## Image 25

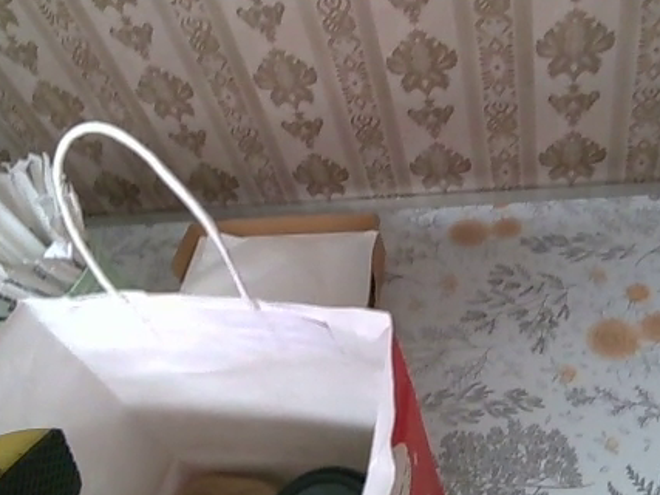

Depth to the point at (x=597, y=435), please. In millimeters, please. Roughly 463 mm.
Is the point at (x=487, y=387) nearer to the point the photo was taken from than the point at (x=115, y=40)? Yes
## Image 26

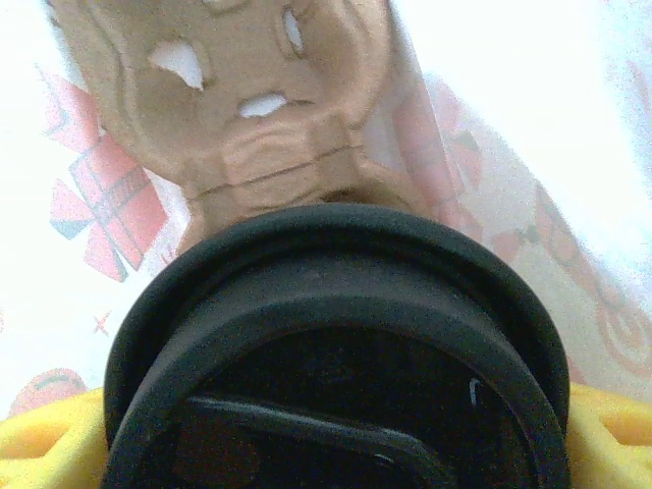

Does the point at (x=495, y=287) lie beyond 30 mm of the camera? Yes
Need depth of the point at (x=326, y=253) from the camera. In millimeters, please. 64 mm from the camera.
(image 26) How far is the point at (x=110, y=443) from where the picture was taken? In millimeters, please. Close to 67 mm.
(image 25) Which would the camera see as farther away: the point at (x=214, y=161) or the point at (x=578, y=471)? The point at (x=214, y=161), it's more distant.
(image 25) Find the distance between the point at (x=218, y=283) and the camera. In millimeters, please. The point at (x=218, y=283) sits about 619 mm away.
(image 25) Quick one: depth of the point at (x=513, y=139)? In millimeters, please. 626 mm from the camera.
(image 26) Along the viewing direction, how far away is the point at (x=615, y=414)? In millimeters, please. The depth is 66 mm.
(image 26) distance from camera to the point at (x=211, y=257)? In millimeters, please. About 63 mm.
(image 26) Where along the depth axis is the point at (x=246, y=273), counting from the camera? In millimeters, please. I'd say 64 mm.
